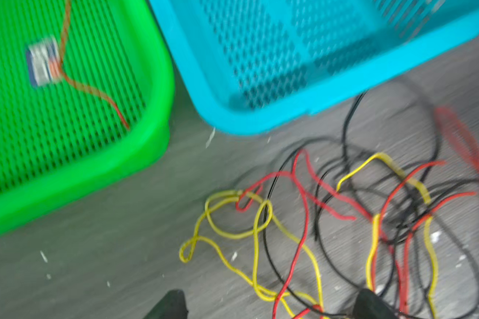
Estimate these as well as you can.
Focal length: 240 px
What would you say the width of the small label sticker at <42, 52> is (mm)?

34 millimetres, roughly.

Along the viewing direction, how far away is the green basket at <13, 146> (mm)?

The depth is 243 millimetres.

